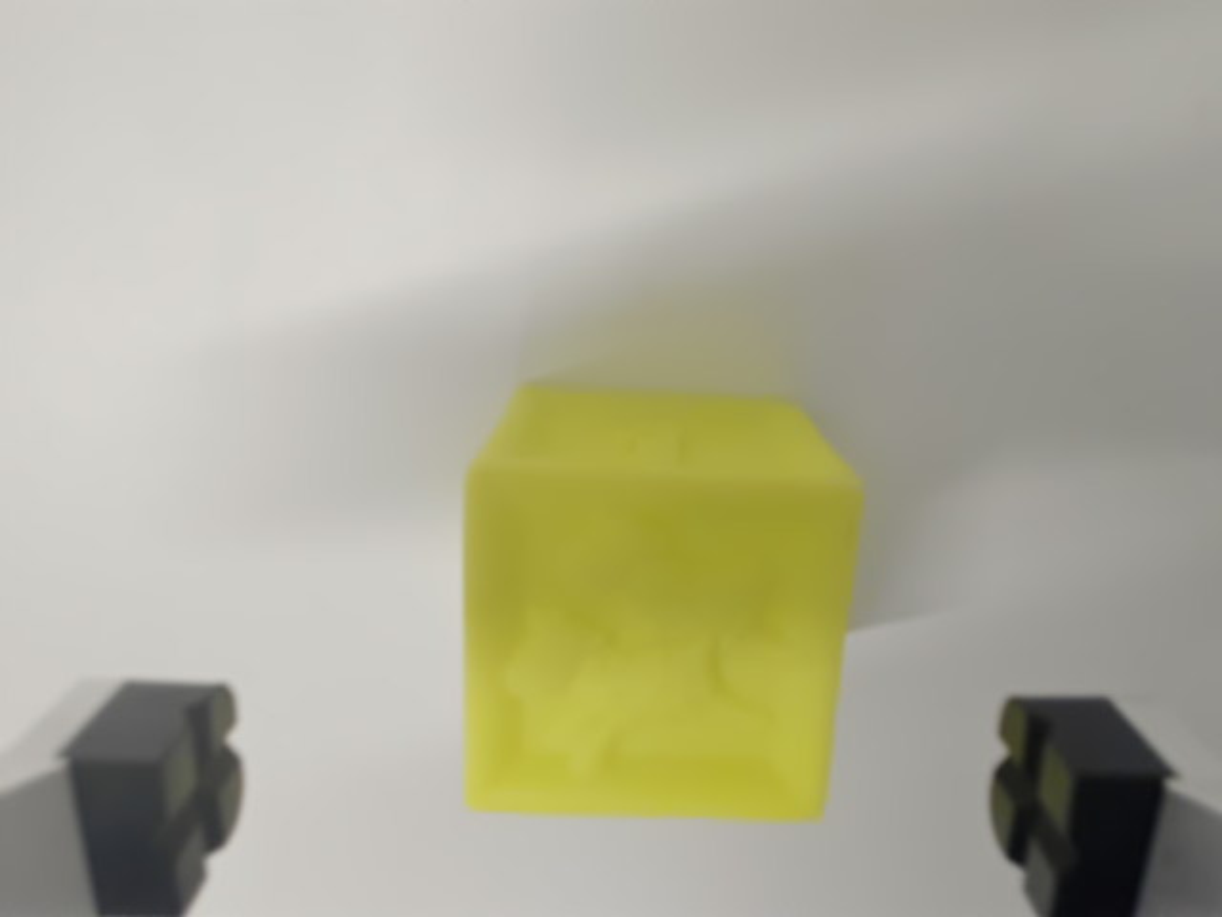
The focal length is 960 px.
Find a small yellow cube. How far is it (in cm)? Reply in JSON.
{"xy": [663, 539], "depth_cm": 13.5}
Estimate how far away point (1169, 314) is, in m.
0.178
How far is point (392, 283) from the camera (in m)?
0.177
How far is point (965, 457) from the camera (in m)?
0.186
